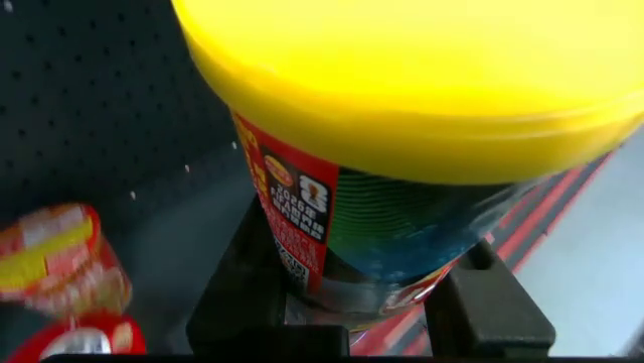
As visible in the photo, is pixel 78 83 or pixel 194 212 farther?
pixel 194 212

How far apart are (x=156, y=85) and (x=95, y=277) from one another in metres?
0.204

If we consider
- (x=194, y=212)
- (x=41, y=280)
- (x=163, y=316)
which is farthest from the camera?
(x=194, y=212)

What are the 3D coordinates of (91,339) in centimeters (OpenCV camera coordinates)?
(-15.2, 10.3, 22.3)

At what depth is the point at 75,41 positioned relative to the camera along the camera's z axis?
0.299 meters

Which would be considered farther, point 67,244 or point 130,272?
point 130,272

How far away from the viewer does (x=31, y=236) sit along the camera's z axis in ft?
0.949

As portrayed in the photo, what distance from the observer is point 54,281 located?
0.871ft

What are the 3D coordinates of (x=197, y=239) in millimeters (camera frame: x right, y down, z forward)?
(-150, 67, 413)

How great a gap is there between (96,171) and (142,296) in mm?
146

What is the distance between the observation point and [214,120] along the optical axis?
44.0 centimetres

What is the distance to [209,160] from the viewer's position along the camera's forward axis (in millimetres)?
467

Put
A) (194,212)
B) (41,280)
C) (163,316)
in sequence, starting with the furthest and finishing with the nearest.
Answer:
(194,212) → (163,316) → (41,280)

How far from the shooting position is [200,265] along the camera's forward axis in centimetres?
38.6

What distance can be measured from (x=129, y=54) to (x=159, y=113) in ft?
0.230

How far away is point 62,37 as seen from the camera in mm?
292

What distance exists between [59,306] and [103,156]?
158 mm

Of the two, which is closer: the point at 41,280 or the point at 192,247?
the point at 41,280

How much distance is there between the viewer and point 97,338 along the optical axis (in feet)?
0.733

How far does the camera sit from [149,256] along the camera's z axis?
0.395 metres

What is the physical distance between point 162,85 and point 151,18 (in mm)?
68

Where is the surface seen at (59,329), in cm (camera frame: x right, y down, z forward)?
(-17.6, 9.8, 22.8)

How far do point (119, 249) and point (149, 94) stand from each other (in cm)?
18.8
